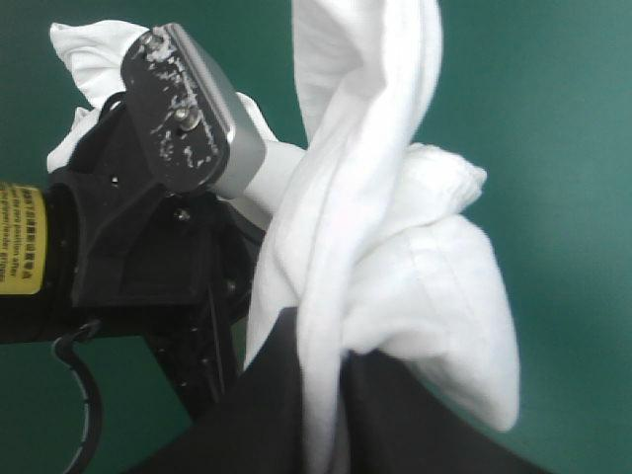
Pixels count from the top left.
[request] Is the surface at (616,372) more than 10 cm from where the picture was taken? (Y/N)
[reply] Y
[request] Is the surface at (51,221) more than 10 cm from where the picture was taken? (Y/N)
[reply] Y
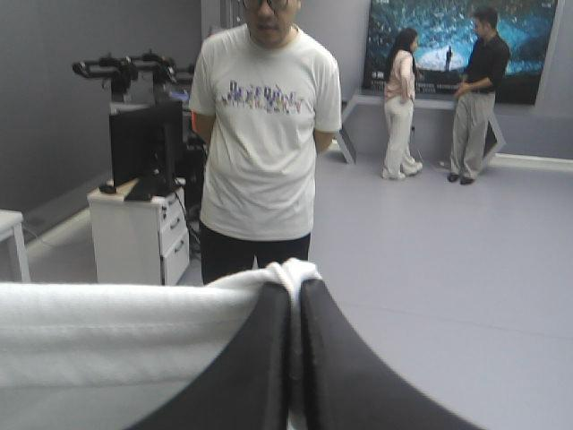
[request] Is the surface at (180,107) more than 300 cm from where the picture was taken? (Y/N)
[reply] N
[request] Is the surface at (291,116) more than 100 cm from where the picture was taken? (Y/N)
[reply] Y
